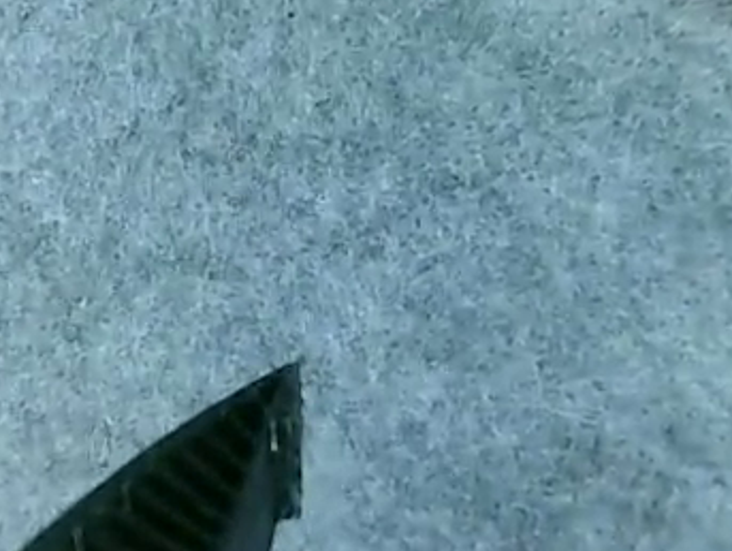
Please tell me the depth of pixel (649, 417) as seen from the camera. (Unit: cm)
About 14.5cm
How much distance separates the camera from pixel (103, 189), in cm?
About 16.9cm
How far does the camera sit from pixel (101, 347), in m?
About 0.167m
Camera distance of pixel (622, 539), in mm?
About 145mm
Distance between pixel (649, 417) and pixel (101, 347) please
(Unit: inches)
About 3.6in
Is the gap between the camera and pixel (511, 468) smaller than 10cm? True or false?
False
